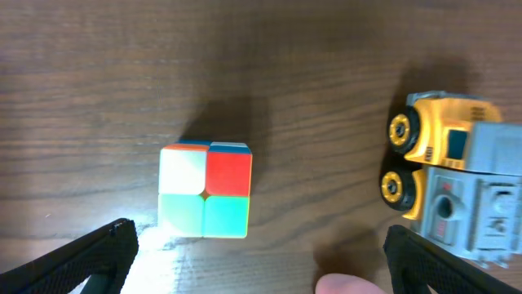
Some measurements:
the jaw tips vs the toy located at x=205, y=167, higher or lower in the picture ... lower
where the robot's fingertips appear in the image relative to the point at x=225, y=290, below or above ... above
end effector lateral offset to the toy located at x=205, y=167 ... 0.029 m to the left
